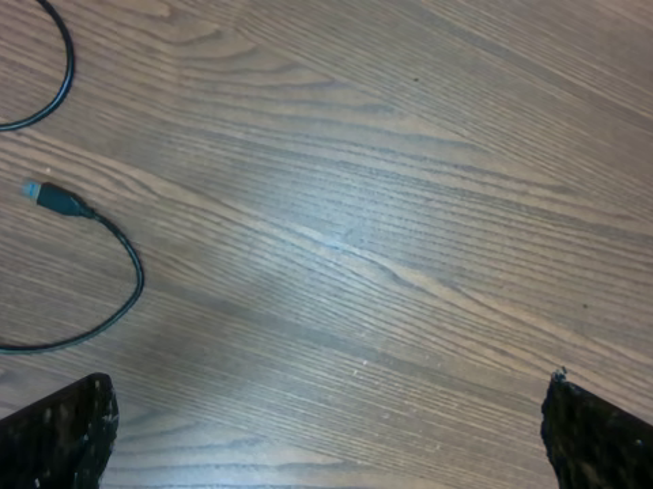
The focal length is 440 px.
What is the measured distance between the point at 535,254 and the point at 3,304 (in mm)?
416

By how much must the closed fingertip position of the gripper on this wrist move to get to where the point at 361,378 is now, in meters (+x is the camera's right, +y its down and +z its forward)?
(0.027, 0.074, 0.259)

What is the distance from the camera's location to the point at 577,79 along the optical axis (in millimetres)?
398

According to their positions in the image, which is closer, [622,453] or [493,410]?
[622,453]

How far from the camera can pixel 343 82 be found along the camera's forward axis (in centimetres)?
35.4

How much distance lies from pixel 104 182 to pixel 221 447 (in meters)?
0.213

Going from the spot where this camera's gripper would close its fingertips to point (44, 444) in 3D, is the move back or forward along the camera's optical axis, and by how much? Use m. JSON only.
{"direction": "back", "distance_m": 0.022}

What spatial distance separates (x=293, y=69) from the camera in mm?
347

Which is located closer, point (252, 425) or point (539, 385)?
point (252, 425)

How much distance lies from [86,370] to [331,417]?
0.602 ft

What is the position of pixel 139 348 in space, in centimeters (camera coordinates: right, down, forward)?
(-13.5, 7.5, 32.2)

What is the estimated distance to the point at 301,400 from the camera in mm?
344

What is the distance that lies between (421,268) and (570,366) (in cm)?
17.0

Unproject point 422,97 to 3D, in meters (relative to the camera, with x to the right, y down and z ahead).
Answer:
(0.080, -0.123, 0.367)

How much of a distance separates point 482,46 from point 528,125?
3.14 inches

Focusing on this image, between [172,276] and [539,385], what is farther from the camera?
[539,385]

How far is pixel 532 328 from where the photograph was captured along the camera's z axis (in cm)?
38.5

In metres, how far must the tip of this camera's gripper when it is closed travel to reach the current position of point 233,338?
0.253

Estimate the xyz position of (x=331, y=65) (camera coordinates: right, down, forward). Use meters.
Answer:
(0.004, -0.143, 0.353)

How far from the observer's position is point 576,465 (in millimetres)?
83

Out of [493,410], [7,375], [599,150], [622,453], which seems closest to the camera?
[622,453]

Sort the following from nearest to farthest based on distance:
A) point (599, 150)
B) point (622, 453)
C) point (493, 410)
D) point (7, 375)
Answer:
point (622, 453) < point (7, 375) < point (493, 410) < point (599, 150)

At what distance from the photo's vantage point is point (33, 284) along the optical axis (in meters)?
0.309

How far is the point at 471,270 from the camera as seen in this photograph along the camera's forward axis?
37.4cm

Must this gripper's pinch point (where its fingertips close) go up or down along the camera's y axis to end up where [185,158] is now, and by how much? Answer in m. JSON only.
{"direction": "up", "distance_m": 0.098}

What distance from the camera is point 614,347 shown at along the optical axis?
1.315 feet

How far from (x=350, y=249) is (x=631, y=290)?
0.276 meters
